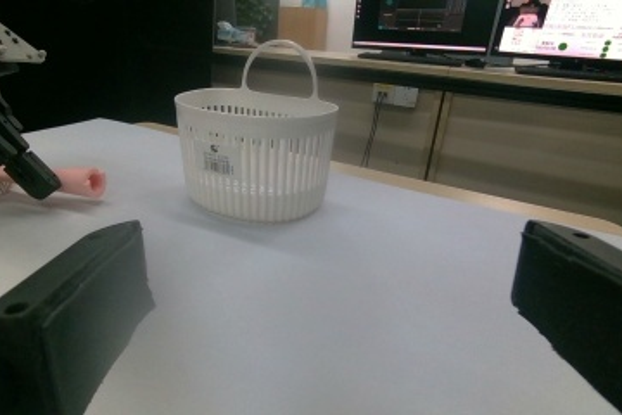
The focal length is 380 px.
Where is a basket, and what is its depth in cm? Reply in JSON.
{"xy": [258, 153], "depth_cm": 31.5}
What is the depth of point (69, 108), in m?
1.169
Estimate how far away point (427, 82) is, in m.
1.366
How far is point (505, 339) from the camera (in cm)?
23.1
